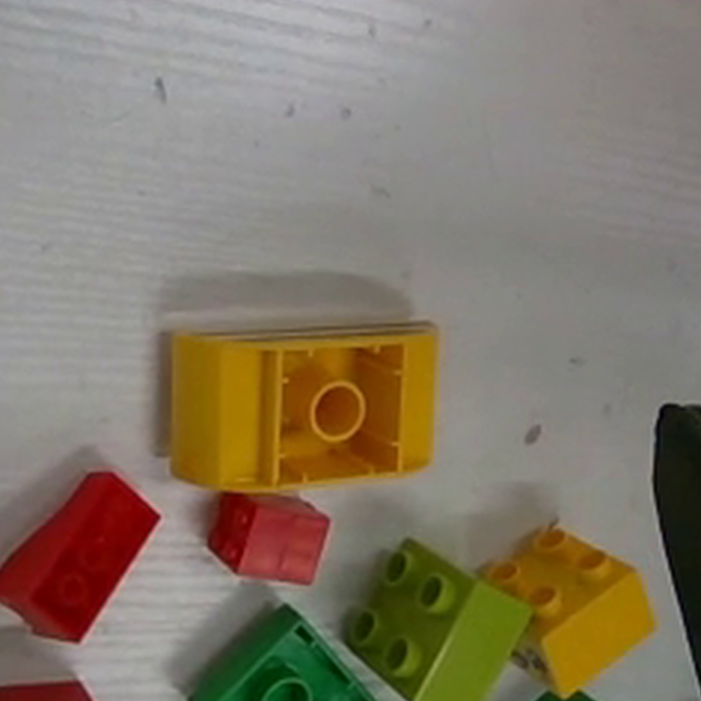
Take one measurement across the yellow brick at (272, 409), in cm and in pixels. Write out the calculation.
Physical size: about 6.0 cm
Opposite edges: (166, 413), (436, 403)
Size in pixels = sqrt((436 - 166)^2 + (413 - 403)^2) = 270 px
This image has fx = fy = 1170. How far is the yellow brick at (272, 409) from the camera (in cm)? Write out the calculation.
Distance = focal length * physical size / size in pixels = 1170 * 6.0 / 270 = 26.0 cm
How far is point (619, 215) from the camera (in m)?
0.304
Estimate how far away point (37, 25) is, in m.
0.228
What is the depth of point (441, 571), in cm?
27.0
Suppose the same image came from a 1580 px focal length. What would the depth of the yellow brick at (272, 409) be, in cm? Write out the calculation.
Distance = focal length * physical size / size in pixels = 1580 * 6.0 / 270 = 35.1 cm
